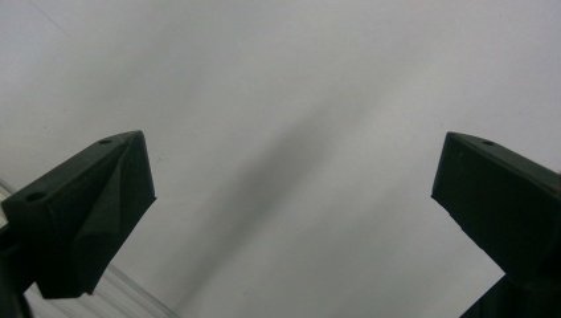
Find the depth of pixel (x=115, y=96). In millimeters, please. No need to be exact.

147 millimeters

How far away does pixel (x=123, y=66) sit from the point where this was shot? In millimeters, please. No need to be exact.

145 millimeters

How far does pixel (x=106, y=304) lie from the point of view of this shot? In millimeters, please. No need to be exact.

163 millimeters

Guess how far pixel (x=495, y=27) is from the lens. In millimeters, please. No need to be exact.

156 millimeters

